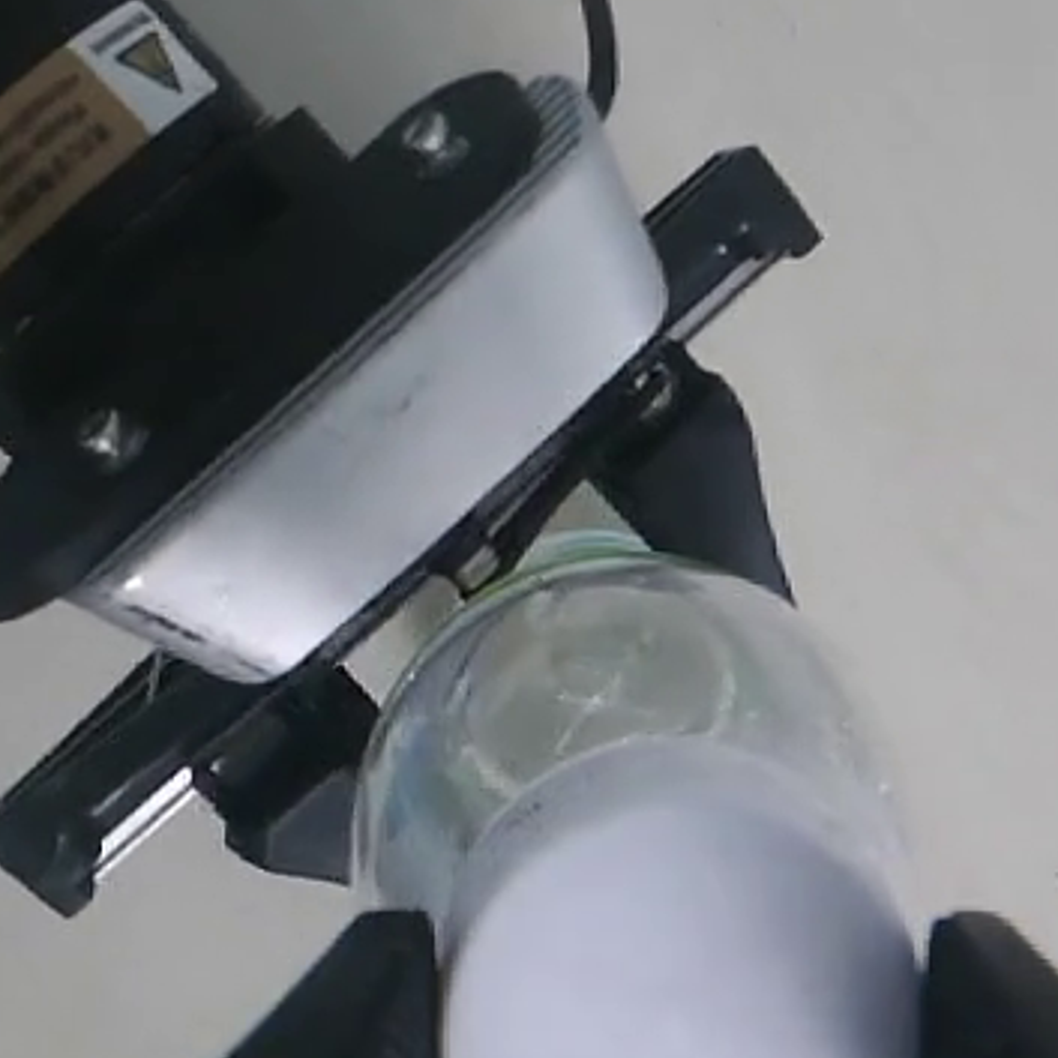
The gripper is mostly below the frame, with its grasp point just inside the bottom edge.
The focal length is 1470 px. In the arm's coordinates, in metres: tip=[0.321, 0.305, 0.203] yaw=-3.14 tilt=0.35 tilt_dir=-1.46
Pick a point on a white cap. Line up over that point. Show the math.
White cap: at (675, 1029)
Spot straight below the gripper: (694, 754)
Gap right in the image ≈ 0.000 m
Gap up in the image ≈ 0.006 m (measured in the arm's xy plane; from this camera angle, the point appears below the landing spot)
Image right, in the arm's axes = (cos(yaw), sin(yaw)) = (cos(-3.14), sin(-3.14)) = (-1.000, -0.002)
Image up, in the arm's axes = (-sin(yaw), cos(yaw)) = (0.002, -1.000)
Move = gap right × image right + gap up × image up = 0.000 × (-1.000, -0.002) + 0.006 × (0.002, -1.000) = (0.000, -0.006) m
Target = tip + move = (0.321, 0.305) + (0.000, -0.006) = (0.321, 0.299) m
Distance to move = √(0.000² + (-0.006)²) = 0.006 m
Lined up already (within 0.02 m)? 0.006 < 0.02, so yes
